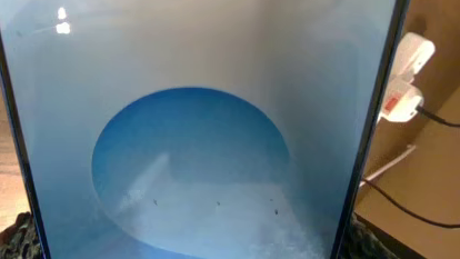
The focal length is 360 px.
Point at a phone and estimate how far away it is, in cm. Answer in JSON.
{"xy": [195, 43], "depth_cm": 6.6}
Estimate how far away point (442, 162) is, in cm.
75.0
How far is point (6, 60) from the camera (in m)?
0.07
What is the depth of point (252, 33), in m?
0.07
